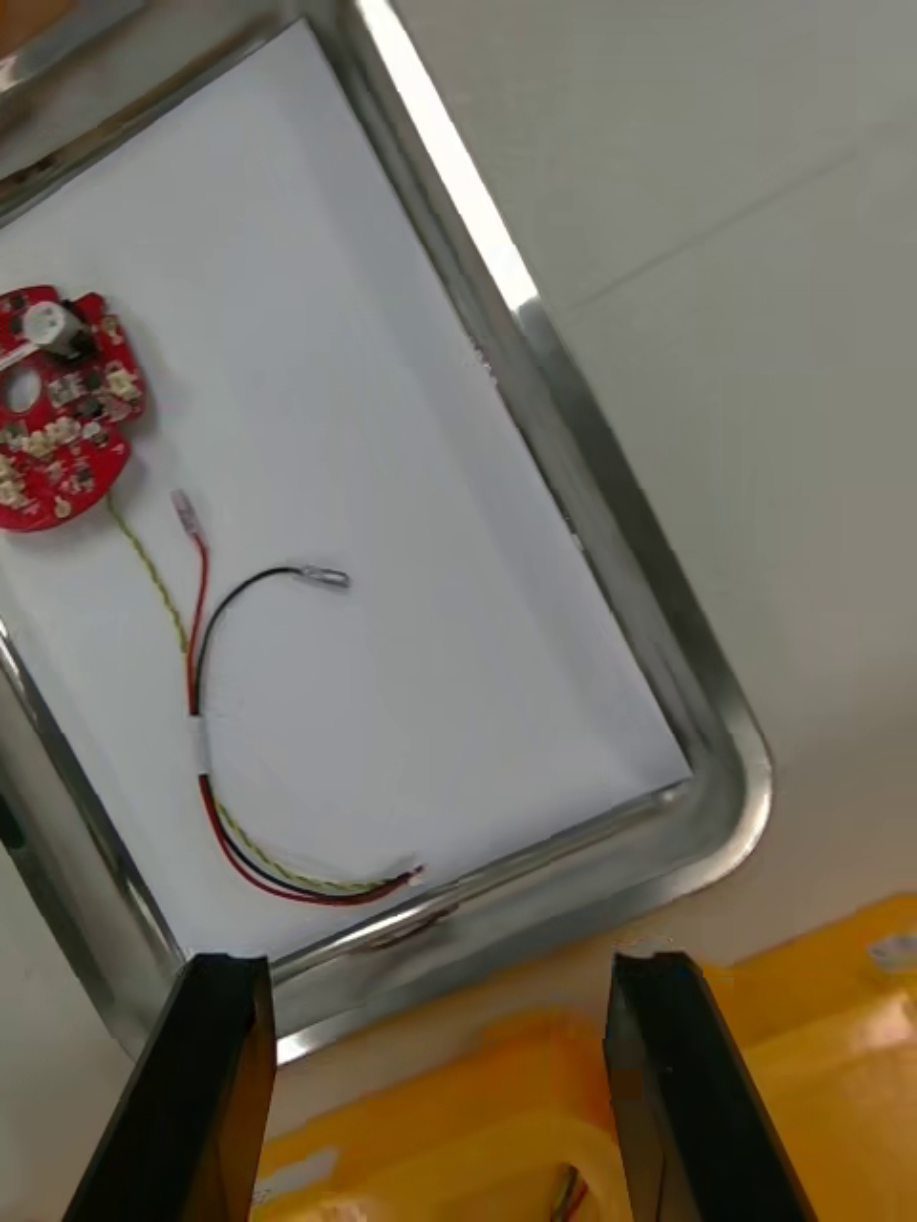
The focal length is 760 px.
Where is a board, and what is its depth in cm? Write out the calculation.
Location: (58, 432)
Edge pixels: (73, 300), (73, 518)
Size in pixels = 518 - 300 = 218 px
Actual size: about 8.1 cm
Depth = focal length * actual size / size in pixels = 760 * 8.1 / 218 = 28.2 cm
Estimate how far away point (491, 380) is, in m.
0.266
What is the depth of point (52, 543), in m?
0.289
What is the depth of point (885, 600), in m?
0.261
